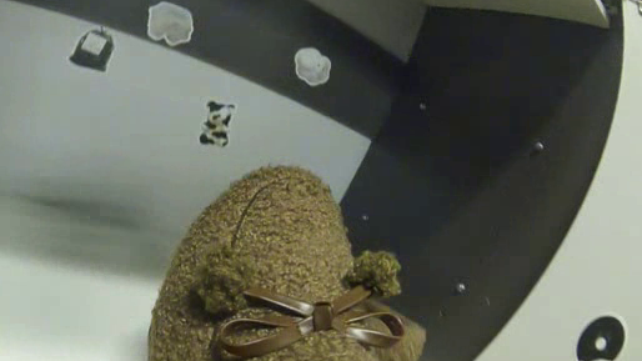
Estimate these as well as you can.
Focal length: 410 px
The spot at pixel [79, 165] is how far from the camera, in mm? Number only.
326
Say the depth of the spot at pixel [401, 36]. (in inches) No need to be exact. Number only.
18
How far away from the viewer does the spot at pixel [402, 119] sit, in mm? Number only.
495
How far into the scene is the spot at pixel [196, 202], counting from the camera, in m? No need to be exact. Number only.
0.41
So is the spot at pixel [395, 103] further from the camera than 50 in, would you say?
No.
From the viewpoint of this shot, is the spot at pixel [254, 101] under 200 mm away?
No.
